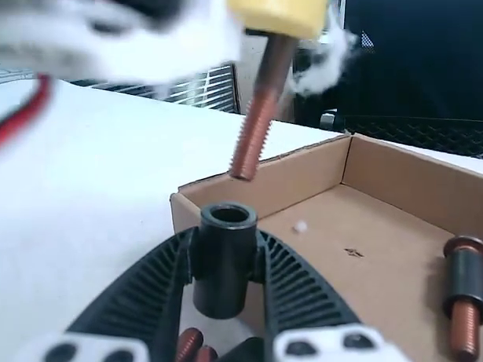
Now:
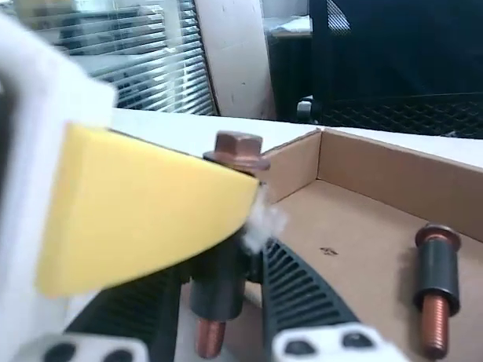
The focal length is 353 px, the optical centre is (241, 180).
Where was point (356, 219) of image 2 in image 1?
[382, 225]
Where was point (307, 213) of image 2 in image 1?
[331, 215]
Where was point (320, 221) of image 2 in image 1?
[345, 223]
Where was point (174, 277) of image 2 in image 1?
on the gripper
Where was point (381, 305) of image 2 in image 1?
[407, 308]
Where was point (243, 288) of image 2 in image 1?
on the gripper
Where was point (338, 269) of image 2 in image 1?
[363, 271]
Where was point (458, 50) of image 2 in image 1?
out of view
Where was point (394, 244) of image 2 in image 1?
[421, 252]
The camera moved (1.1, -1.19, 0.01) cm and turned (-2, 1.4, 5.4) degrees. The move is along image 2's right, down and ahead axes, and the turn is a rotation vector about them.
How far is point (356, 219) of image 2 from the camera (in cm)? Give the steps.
Same point in image 1: (382, 225)
Lens distortion: small
Corrected for the turn = (382, 225) rotated by (2, -1.4, -5.4) degrees = (375, 199)
Shift in y = 199 - 219 = -20 px
Pixels from centre = 199 - 180 = 19 px
Depth = (focal length · move down - pixels from centre · move ahead) / shift = (353 · (-1.19) - 19 · 0.01) / (-20) = (-420.07 - 0.19) / (-20) = -420.26 / (-20) = 21.0 cm
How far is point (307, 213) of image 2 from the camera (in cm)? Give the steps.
Same point in image 1: (331, 215)
Lens distortion: small
Corrected for the turn = (331, 215) rotated by (2, -1.4, -5.4) degrees = (324, 194)
Shift in y = 194 - 213 = -19 px
Pixels from centre = 194 - 180 = 14 px
Depth = (focal length · move down - pixels from centre · move ahead) / shift = (353 · (-1.19) - 14 · 0.01) / (-19) = (-420.07 - 0.14) / (-19) = -420.21 / (-19) = 22.1 cm
